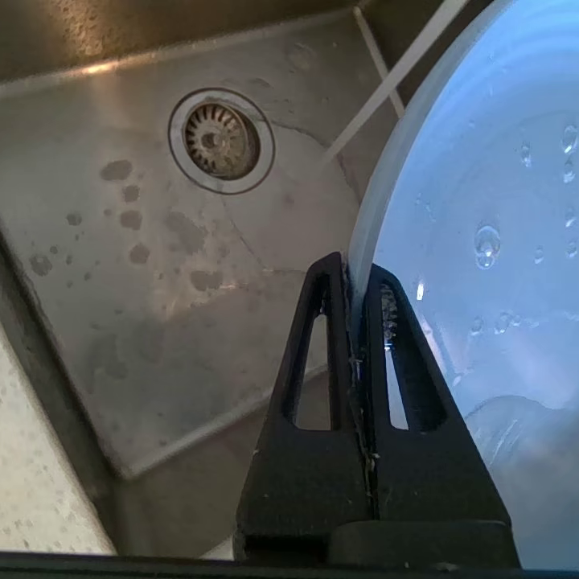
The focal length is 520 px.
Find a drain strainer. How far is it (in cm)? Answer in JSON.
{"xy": [220, 135], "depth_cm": 56.1}
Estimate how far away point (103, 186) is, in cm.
50.6
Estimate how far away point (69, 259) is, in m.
0.48
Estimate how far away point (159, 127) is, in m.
0.54
